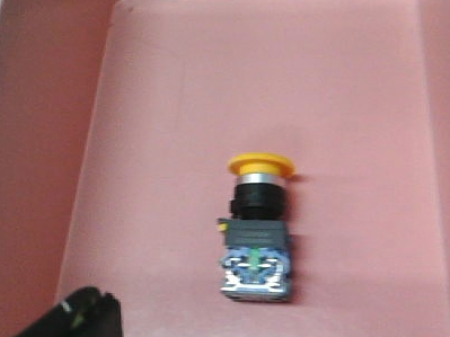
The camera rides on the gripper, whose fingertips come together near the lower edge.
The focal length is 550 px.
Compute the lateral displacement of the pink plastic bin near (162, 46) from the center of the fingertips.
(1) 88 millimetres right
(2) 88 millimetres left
2
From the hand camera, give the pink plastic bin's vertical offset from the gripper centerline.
17 millimetres up
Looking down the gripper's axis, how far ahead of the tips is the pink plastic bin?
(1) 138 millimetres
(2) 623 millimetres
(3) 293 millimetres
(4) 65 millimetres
3
